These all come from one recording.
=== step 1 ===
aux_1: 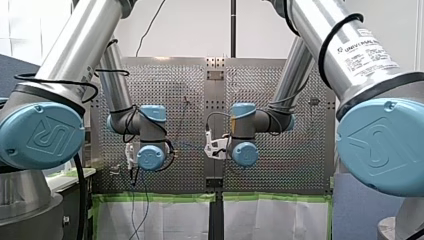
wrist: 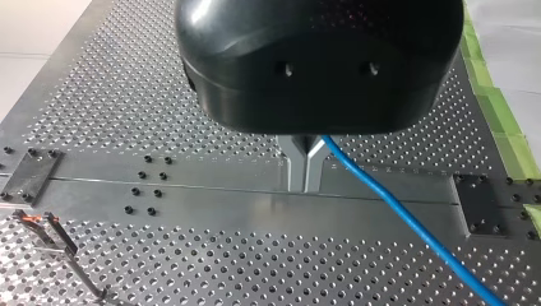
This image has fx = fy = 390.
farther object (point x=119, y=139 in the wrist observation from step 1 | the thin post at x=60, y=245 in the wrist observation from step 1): point x=119, y=139 in the wrist observation from step 1
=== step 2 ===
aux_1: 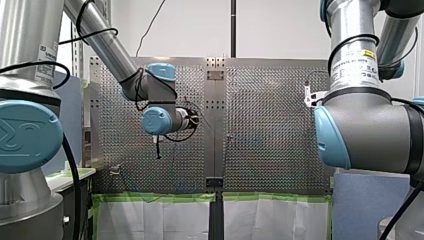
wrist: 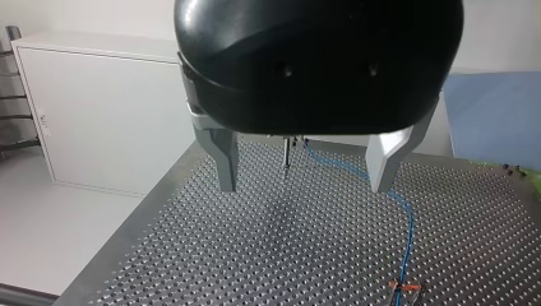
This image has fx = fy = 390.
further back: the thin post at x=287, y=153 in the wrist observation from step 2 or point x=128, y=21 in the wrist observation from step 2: point x=128, y=21 in the wrist observation from step 2
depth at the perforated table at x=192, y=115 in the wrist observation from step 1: 642mm
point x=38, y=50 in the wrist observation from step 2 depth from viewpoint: 1598mm
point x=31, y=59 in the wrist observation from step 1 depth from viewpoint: 1842mm
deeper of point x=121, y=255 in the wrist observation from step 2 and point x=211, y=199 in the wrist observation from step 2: point x=211, y=199 in the wrist observation from step 2
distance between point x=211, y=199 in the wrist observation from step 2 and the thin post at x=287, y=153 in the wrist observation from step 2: 217mm
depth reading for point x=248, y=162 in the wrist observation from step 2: 919mm
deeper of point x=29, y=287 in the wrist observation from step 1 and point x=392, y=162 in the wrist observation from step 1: point x=392, y=162 in the wrist observation from step 1
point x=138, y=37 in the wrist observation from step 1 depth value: 784mm
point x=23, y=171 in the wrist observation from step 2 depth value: 2048mm
